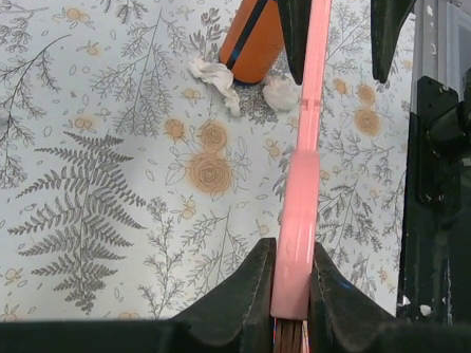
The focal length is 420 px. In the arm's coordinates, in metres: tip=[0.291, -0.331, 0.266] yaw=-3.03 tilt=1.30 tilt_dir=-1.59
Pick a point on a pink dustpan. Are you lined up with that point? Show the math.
Pink dustpan: pixel (299, 211)
Going straight down, the gripper lands at: (172, 318)
Gap right in the image ≈ -0.010 m (measured in the arm's xy plane; from this camera angle, the point appears right of the landing spot)
Gap up in the image ≈ 0.004 m
Image right, in the arm's axes = (cos(yaw), sin(yaw)) = (cos(-3.03), sin(-3.03)) = (-0.994, -0.111)
Image up, in the arm's axes = (-sin(yaw), cos(yaw)) = (0.111, -0.994)
Move = gap right × image right + gap up × image up = -0.010 × (-0.994, -0.111) + 0.004 × (0.111, -0.994) = (0.010, -0.003) m
Target = tip + move = (0.291, -0.331) + (0.010, -0.003) = (0.301, -0.334) m
Distance to move = √(0.010² + (-0.003)²) = 0.010 m
Lined up (within 0.02 m)? 0.010 < 0.02, so yes
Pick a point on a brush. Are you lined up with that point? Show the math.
Brush: pixel (289, 300)
Going straight down, the gripper lands at: (172, 318)
Gap right in the image ≈ -0.015 m (measured in the arm's xy plane; from this camera angle, the point appears right of the landing spot)
Gap up in the image ≈ -0.024 m (measured in the arm's xy plane; from this camera angle, the point appears above the landing spot)
Image right, in the arm's axes = (cos(yaw), sin(yaw)) = (cos(-3.03), sin(-3.03)) = (-0.994, -0.111)
Image up, in the arm's axes = (-sin(yaw), cos(yaw)) = (0.111, -0.994)
Move = gap right × image right + gap up × image up = -0.015 × (-0.994, -0.111) + (-0.024) × (0.111, -0.994) = (0.012, 0.026) m
Target = tip + move = (0.291, -0.331) + (0.012, 0.026) = (0.303, -0.305) m
Distance to move = √(0.012² + 0.026²) = 0.029 m
Lined up (within 0.02 m)? 0.029 ≥ 0.02, so no
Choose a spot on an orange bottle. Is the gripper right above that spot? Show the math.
Orange bottle: pixel (252, 47)
Going straight down, the gripper lands at: (172, 318)
Gap right in the image ≈ 0.034 m
Gap up in the image ≈ 0.248 m
Image right, in the arm's axes = (cos(yaw), sin(yaw)) = (cos(-3.03), sin(-3.03)) = (-0.994, -0.111)
Image up, in the arm's axes = (-sin(yaw), cos(yaw)) = (0.111, -0.994)
Move = gap right × image right + gap up × image up = 0.034 × (-0.994, -0.111) + 0.248 × (0.111, -0.994) = (-0.006, -0.250) m
Target = tip + move = (0.291, -0.331) + (-0.006, -0.250) = (0.285, -0.581) m
Distance to move = √((-0.006)² + (-0.250)²) = 0.250 m
Lined up (within 0.02 m)? 0.250 ≥ 0.02, so no
